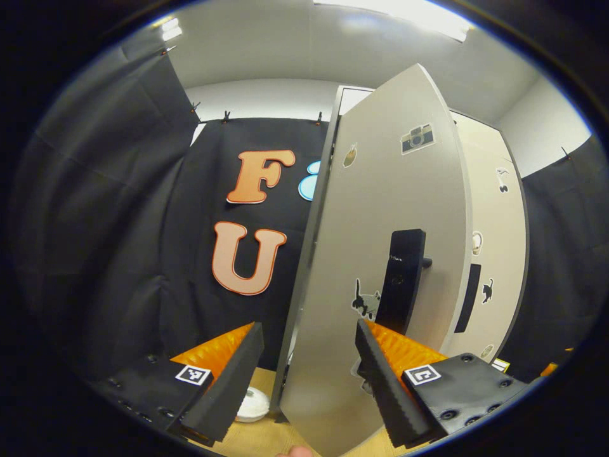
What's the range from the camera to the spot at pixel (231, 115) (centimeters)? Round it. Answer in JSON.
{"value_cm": 106}
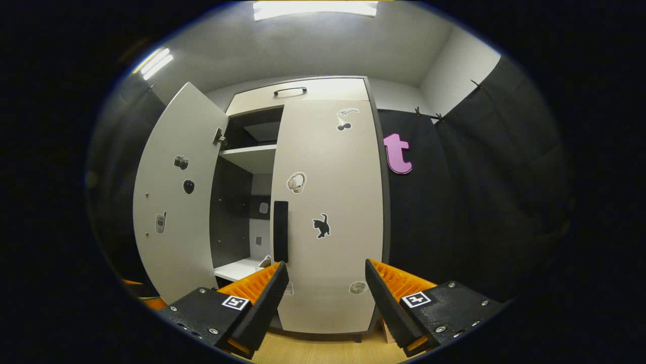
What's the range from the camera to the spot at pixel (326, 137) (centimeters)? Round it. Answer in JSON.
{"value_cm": 39}
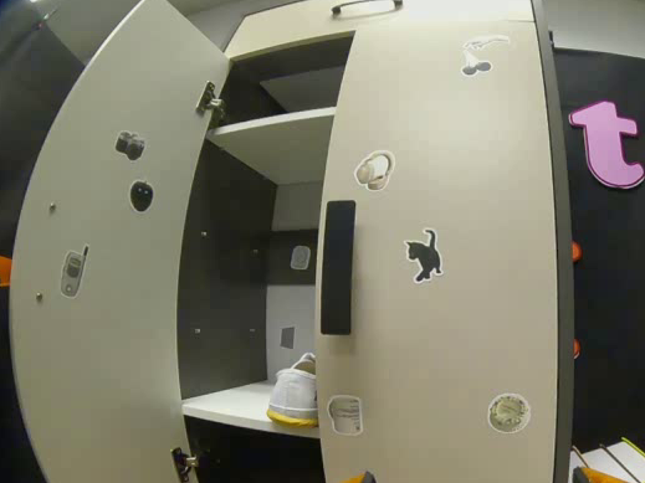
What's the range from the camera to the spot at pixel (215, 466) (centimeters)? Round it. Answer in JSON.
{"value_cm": 58}
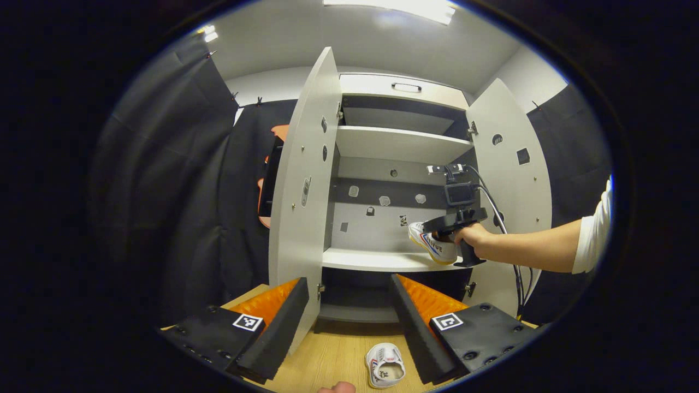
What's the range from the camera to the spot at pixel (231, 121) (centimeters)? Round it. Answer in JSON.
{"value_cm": 82}
